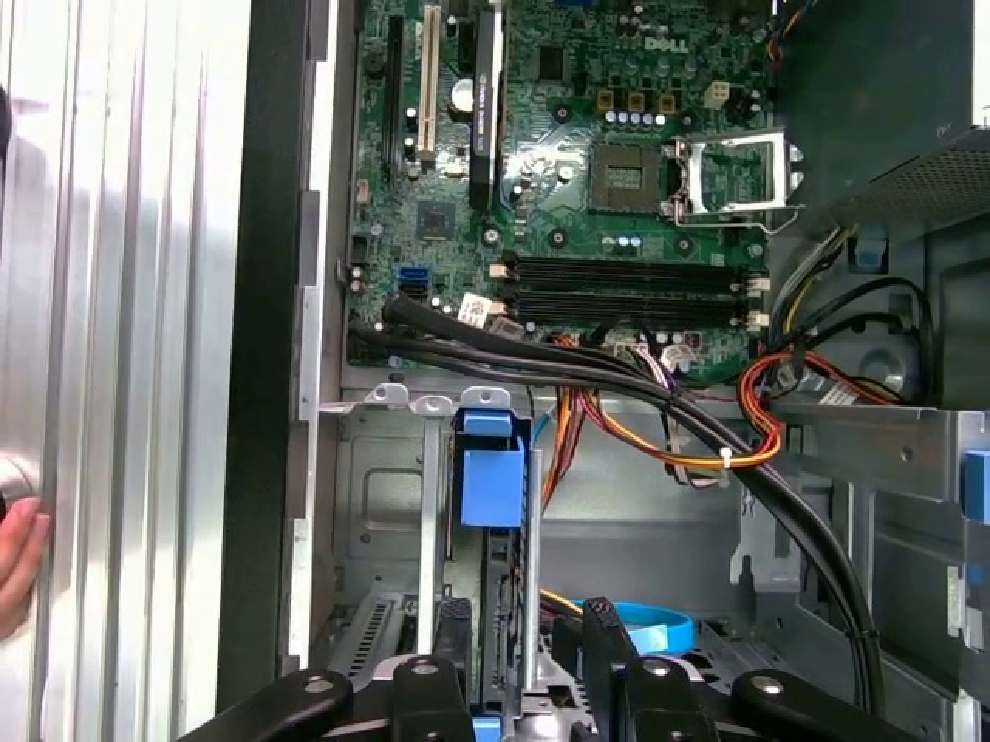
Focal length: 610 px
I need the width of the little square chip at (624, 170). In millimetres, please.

approx. 39 millimetres

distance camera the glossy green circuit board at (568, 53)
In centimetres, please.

approx. 36.2 centimetres

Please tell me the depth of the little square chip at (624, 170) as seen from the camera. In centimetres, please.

approx. 35.9 centimetres

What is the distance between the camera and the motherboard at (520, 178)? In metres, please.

approx. 0.356 metres

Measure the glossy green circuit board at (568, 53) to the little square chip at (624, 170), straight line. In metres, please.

approx. 0.078 metres

